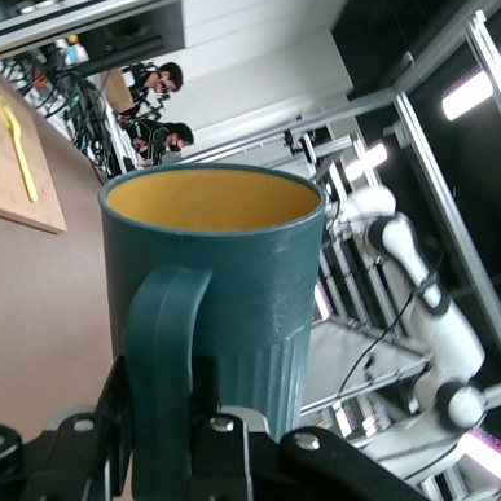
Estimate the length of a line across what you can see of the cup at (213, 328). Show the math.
Real span ≈ 6.4 cm
Edge pixels: (112, 337), (310, 320)
Apparent span = √((310 − 112)² + (337 − 320)²) = 199 px
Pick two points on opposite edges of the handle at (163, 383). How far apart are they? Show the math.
Real span ≈ 1.7 cm
Edge pixels: (129, 380), (192, 387)
Apparent span = √((192 − 129)² + (387 − 380)²) = 63 px
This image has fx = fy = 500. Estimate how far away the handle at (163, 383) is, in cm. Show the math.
Depth = focal length × real span ÷ apparent span = 500 × 1.7 ÷ 63 = 13.5 cm
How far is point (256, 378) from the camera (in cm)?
15.0
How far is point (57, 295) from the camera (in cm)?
79.2
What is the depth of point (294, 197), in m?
0.185
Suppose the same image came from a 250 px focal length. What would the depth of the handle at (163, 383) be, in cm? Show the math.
Depth = focal length × real span ÷ apparent span = 250 × 1.7 ÷ 63 = 6.7 cm
